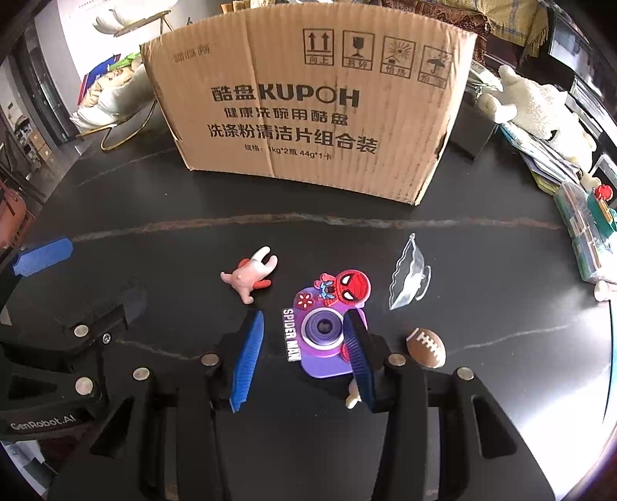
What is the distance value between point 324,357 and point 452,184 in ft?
0.685

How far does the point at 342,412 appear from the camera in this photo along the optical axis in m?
0.119

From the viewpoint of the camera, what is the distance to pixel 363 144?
0.150 m

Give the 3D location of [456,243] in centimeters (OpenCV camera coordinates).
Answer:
(13.0, -0.6, 17.0)

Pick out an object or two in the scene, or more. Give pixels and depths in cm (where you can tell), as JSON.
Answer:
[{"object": "tiny brown football", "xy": [426, 347], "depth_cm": 11.8}, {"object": "white plush toy", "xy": [540, 104]}, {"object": "cardboard box", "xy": [312, 96], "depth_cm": 12.7}, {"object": "small pink figurine", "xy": [251, 276], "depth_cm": 15.5}]

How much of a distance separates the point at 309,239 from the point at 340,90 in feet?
0.359

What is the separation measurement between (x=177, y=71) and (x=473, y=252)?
278mm

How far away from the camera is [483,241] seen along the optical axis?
0.554 ft

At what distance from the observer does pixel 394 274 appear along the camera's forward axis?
0.162 metres

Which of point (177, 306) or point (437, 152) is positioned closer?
point (437, 152)

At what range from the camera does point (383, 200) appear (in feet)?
0.640

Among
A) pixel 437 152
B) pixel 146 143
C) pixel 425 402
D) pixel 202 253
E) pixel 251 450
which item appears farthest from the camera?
pixel 146 143

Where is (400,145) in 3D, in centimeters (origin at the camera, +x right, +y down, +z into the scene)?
(6.7, -7.2, 14.0)

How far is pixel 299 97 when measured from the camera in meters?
0.130

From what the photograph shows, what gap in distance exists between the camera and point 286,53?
103mm

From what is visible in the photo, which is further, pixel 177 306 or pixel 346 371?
pixel 177 306

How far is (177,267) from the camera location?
0.578 feet

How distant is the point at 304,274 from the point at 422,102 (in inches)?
5.46
